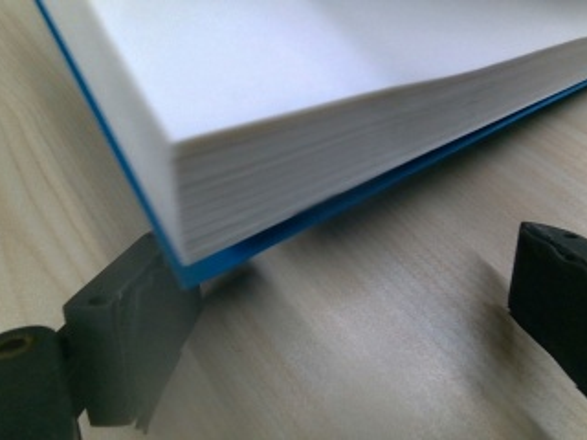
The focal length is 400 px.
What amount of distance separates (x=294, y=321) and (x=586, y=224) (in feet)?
0.296

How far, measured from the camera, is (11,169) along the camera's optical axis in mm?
131

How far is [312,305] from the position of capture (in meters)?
0.105

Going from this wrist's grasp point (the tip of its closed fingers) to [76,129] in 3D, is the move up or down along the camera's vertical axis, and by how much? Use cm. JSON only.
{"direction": "up", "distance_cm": 3.7}

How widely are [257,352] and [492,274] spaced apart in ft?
0.218

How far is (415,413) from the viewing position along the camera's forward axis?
9.2cm

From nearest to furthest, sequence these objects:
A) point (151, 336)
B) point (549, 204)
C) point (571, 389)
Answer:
point (151, 336), point (571, 389), point (549, 204)

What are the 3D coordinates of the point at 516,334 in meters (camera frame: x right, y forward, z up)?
(0.057, 0.099, -0.029)

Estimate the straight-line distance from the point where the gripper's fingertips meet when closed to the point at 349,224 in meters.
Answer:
0.007

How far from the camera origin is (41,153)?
13.3 centimetres

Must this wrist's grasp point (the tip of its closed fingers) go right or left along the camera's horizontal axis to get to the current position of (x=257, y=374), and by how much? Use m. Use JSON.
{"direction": "left", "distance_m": 0.025}

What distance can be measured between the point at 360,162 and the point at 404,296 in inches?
1.63

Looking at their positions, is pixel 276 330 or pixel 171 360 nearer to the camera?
pixel 171 360

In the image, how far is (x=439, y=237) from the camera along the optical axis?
0.370 feet

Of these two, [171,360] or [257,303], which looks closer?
[171,360]

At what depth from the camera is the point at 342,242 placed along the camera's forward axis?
11.3 cm

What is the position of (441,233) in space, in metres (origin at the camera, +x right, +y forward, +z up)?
(0.043, 0.113, -0.004)

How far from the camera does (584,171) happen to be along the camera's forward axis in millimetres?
121

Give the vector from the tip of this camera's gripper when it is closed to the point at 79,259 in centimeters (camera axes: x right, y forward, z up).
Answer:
(-7.5, 0.3, -0.5)

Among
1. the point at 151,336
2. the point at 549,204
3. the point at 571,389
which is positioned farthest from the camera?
the point at 549,204

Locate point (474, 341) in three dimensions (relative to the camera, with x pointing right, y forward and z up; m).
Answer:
(0.046, 0.098, -0.031)

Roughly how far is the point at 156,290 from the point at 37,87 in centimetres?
11.7

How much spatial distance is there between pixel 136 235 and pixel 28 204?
0.036 metres

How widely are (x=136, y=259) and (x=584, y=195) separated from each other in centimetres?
12.6

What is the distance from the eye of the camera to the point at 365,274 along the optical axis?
0.356 ft

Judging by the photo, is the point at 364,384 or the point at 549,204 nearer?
the point at 364,384

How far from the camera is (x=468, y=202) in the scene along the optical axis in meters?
0.118
